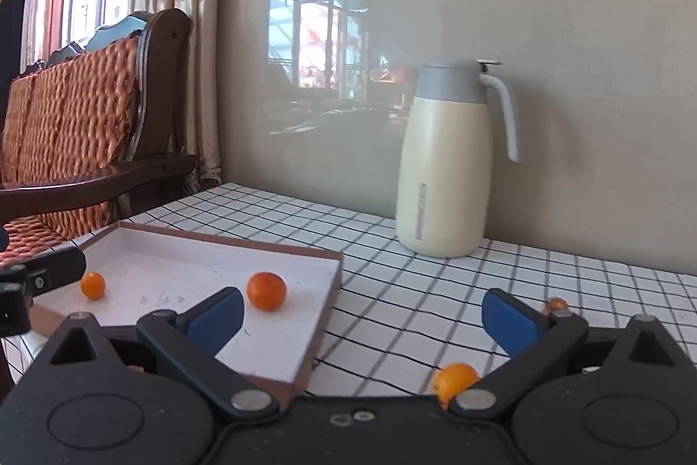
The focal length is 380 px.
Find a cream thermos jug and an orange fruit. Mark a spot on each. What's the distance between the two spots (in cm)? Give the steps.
Cream thermos jug: at (443, 192), depth ≈ 49.1 cm
Orange fruit: at (264, 288), depth ≈ 37.1 cm
Offset in the image plane ≈ 22.7 cm
Depth offset = 49.1 - 37.1 = 12.0 cm
Distance = √(offset in the image plane² + depth offset²) = √(22.7² + 12.0²) = 25.7 cm
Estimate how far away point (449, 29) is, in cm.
56.6
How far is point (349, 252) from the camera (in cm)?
53.1
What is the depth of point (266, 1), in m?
0.706
